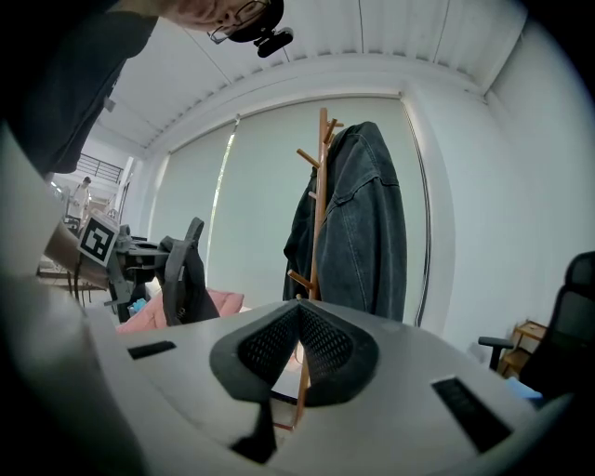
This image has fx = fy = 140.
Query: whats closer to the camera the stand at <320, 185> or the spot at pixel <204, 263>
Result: the stand at <320, 185>
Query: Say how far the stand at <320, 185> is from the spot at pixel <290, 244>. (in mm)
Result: 269 millimeters
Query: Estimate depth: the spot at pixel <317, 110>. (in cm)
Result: 108.9 centimeters
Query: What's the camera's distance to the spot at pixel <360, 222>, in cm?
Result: 20.3 centimeters
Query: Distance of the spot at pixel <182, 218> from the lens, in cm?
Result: 143.9 centimeters
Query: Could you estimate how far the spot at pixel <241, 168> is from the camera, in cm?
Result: 124.5 centimeters
